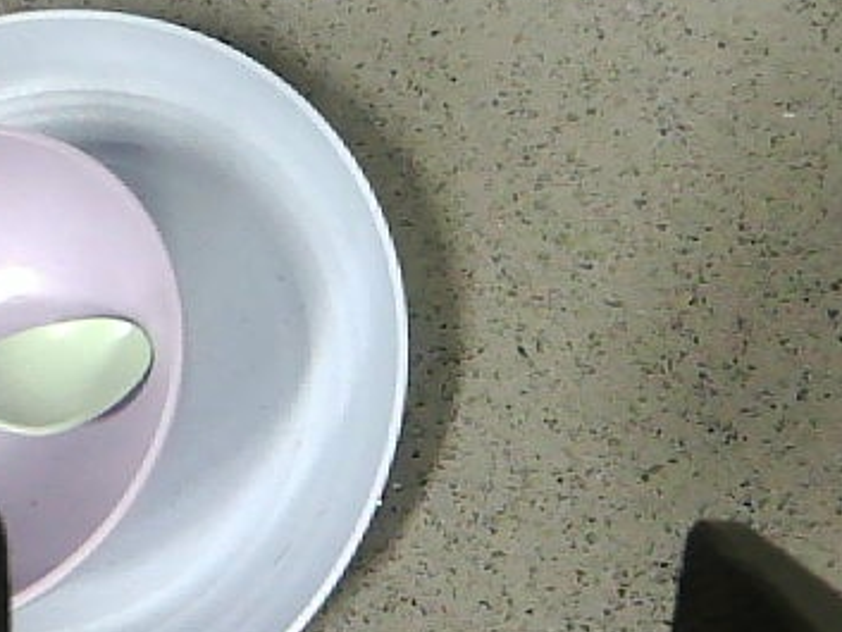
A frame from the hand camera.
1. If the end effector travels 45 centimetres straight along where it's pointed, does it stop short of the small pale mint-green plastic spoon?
nope
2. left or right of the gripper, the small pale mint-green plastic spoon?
left
